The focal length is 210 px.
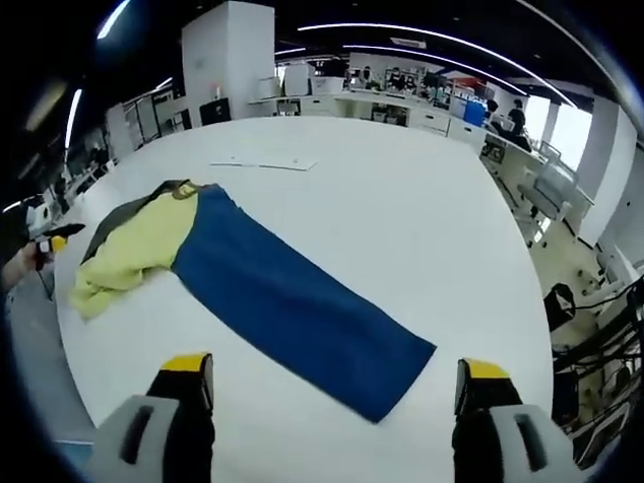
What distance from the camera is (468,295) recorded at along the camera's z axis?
0.185 meters

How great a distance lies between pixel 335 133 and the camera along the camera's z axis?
0.557 meters

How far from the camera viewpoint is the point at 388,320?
17.5 centimetres

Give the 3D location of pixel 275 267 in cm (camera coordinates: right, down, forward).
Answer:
(-5.0, 2.8, 22.9)

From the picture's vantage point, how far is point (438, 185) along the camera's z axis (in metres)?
0.339

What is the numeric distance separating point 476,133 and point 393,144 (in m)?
1.848

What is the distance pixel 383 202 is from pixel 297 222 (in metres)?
0.128

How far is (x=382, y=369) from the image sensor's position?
0.146 meters

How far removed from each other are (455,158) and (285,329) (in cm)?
54.1

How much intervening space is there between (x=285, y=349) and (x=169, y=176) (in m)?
0.581

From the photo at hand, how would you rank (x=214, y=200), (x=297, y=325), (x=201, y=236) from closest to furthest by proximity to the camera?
(x=297, y=325) < (x=201, y=236) < (x=214, y=200)

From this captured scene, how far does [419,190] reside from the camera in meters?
0.325

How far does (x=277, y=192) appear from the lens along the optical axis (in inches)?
13.21

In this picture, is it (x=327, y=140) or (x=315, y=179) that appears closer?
(x=315, y=179)

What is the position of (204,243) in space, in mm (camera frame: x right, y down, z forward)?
(-158, -1, 259)

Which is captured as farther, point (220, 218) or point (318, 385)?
point (220, 218)

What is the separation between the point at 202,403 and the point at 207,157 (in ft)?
2.010

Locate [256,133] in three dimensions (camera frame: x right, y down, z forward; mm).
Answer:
(-220, -366, 632)

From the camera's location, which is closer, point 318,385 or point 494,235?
point 318,385

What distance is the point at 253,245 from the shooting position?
25.5 centimetres

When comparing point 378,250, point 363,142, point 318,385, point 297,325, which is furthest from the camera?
point 363,142

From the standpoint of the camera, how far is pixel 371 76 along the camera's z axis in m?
4.144
